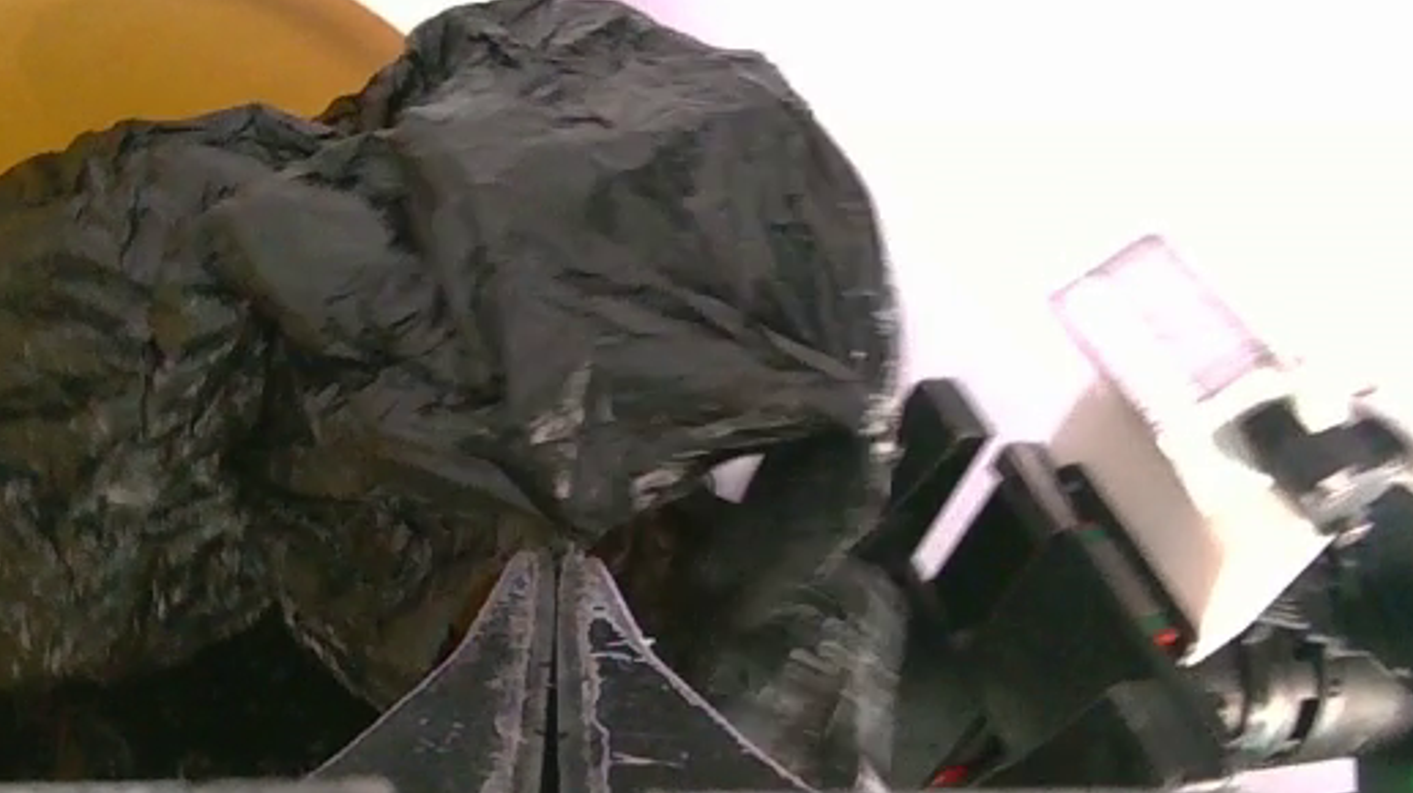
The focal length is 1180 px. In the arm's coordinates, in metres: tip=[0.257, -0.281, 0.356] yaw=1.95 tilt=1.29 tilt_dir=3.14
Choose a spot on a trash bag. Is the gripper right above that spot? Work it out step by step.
Trash bag: pixel (140, 403)
Going straight down, the gripper lands at: (111, 619)
Error right in the image ≈ -0.006 m (measured parallel to the ground, though from here the point appears right of the landing spot)
Error up in the image ≈ 0.036 m
Image right, in the arm's axes = (cos(yaw), sin(yaw)) = (cos(1.95), sin(1.95)) = (-0.370, 0.929)
Image up, in the arm's axes = (-sin(yaw), cos(yaw)) = (-0.929, -0.370)
Move = error right · image right + error up · image up = -0.006 · (-0.370, 0.929) + 0.036 · (-0.929, -0.370) = (-0.031, -0.019) m
Goal = tip + move = (0.257, -0.281) + (-0.031, -0.019) = (0.226, -0.300) m
Length of the move = √((-0.031)² + (-0.019)²) = 0.036 m
Lined up (within 0.02 m)? 0.036 ≥ 0.02, so no
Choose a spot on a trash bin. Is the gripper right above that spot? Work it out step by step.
Trash bin: pixel (58, 39)
Going straight down, the gripper lands at: (111, 619)
Error right in the image ≈ -0.005 m
Error up in the image ≈ 0.125 m
Image right, in the arm's axes = (cos(yaw), sin(yaw)) = (cos(1.95), sin(1.95)) = (-0.370, 0.929)
Image up, in the arm's axes = (-sin(yaw), cos(yaw)) = (-0.929, -0.370)
Move = error right · image right + error up · image up = -0.005 · (-0.370, 0.929) + 0.125 · (-0.929, -0.370) = (-0.114, -0.051) m
Goal = tip + move = (0.257, -0.281) + (-0.114, -0.051) = (0.143, -0.332) m
Length of the move = √((-0.114)² + (-0.051)²) = 0.125 m
Lined up (within 0.02 m)? 0.125 ≥ 0.02, so no
